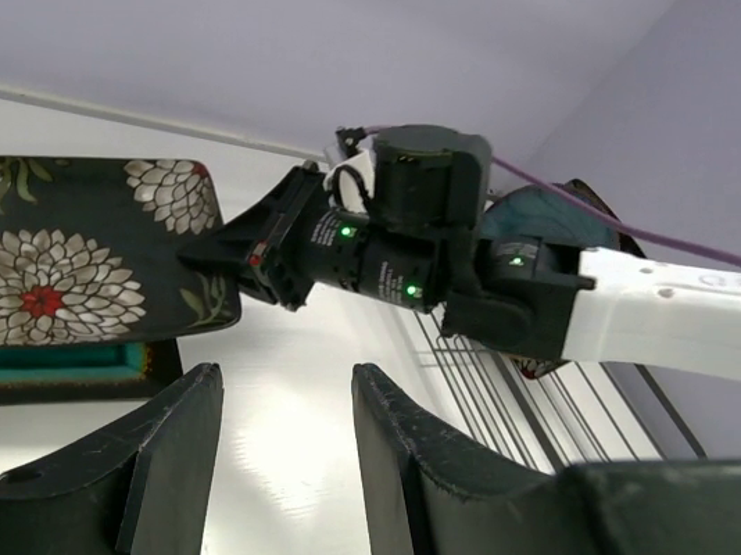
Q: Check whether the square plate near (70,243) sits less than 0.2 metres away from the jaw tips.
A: No
